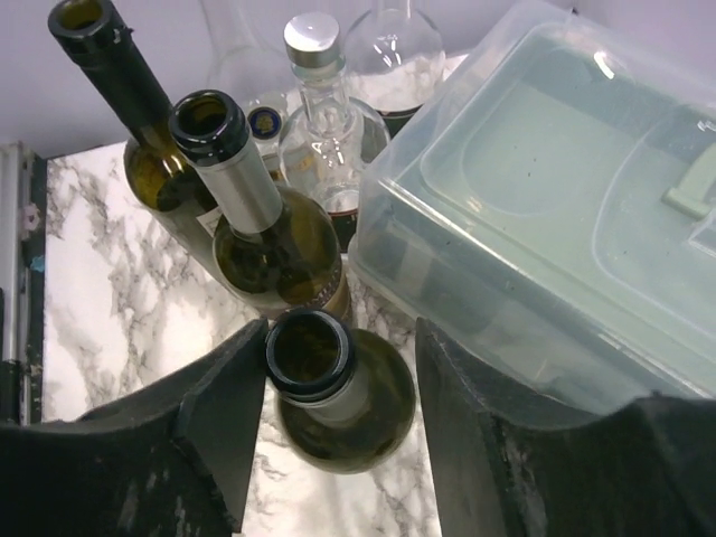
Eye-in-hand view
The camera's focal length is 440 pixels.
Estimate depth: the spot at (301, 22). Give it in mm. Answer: 251 mm.
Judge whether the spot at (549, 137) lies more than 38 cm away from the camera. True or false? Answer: False.
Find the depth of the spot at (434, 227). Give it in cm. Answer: 23 cm.
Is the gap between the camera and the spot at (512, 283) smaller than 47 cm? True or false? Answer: True.
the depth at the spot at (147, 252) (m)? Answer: 0.47 m.
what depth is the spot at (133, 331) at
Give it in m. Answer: 0.44 m.
